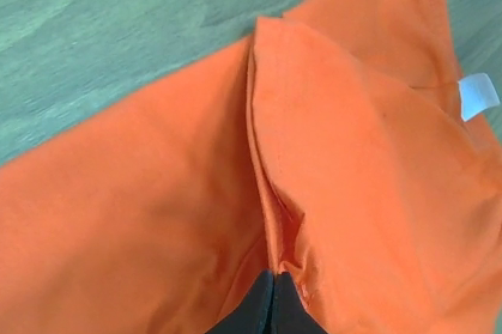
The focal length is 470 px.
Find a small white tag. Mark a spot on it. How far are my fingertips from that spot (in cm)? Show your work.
Where the fingertips would meet: at (276, 275), depth: about 14.9 cm
Small white tag: at (476, 86), depth: about 30.2 cm
Forward = object depth - fingertip depth = 30.2 - 14.9 = 15.3 cm
Right of the fingertips: about 12.3 cm
Down from the fingertips: about -10.6 cm
Straight-line distance = sqrt(forward^2 + right^2 + down^2) = sqrt(15.3^2 + 12.3^2 + (-10.6)^2) = 22.3 cm
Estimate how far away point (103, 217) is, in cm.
17.7
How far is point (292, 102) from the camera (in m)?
0.222
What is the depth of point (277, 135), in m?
0.212
